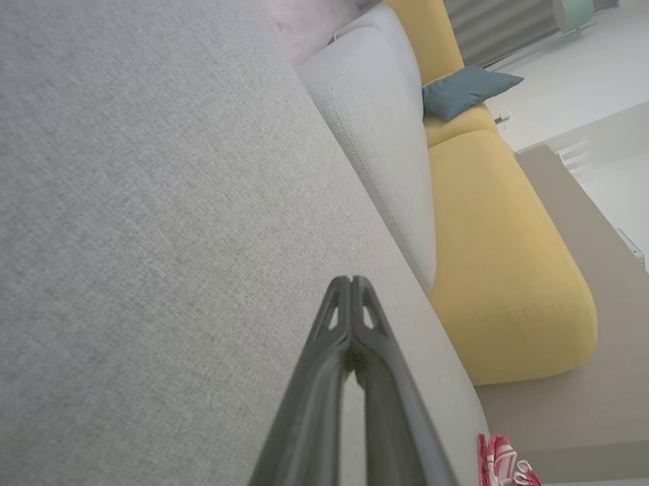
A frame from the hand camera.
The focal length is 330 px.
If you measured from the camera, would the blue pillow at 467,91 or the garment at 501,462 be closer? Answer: the garment
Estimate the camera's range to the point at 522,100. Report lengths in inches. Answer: ~88.0 in
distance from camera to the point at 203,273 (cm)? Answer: ~18.1 cm
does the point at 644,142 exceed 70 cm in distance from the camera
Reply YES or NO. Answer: YES
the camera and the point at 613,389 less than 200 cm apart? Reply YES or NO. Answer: YES
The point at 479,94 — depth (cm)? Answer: ~170.1 cm
